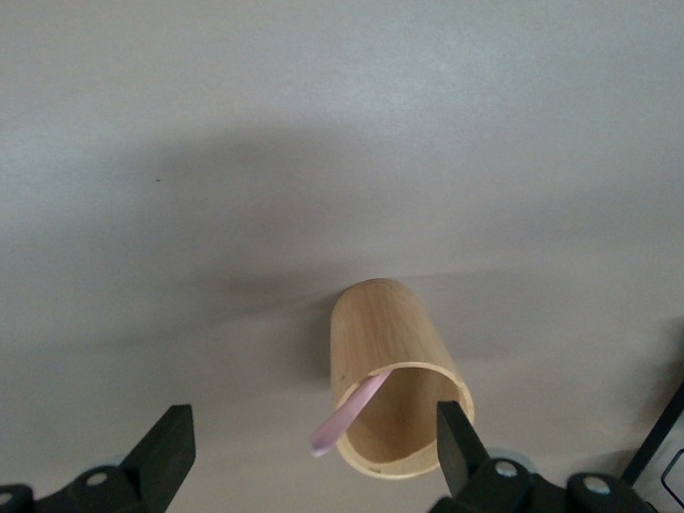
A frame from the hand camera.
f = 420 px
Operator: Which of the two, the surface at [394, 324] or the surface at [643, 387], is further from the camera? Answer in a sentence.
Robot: The surface at [643, 387] is farther.
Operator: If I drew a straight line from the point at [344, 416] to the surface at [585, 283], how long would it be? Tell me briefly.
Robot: roughly 25.4 centimetres
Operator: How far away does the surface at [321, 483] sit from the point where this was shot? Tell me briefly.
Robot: 40.3 centimetres, roughly.
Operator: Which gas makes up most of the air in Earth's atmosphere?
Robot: Nitrogen
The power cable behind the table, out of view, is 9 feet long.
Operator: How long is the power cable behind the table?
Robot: 9 feet
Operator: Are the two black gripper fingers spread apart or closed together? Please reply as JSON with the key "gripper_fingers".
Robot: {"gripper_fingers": "spread apart"}
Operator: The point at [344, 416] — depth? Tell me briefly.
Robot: About 19.8 centimetres.
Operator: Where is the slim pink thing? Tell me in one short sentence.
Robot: It is partly inside the wooden cup, sticking out over the rim.
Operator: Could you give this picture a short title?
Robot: Robot gripper near a tabletop object
